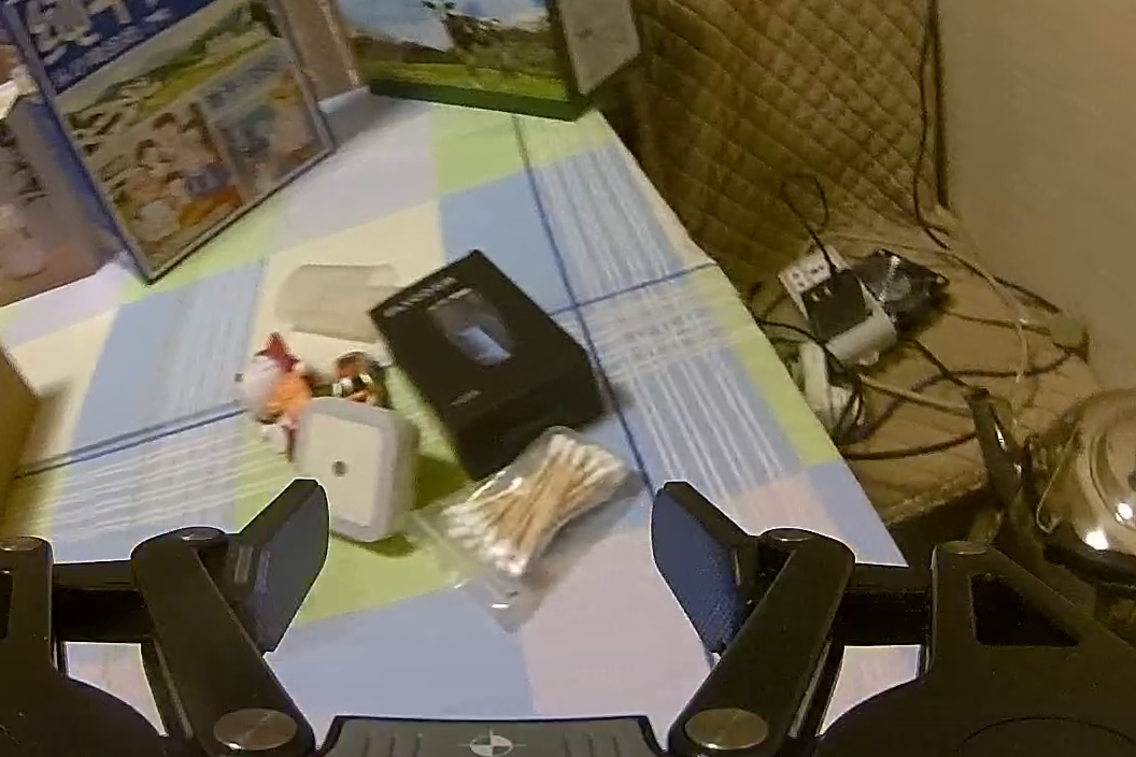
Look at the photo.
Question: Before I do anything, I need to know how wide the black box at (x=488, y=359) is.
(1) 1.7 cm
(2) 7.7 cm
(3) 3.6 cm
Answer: 2

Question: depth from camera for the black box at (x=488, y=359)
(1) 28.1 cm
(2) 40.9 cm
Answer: 2

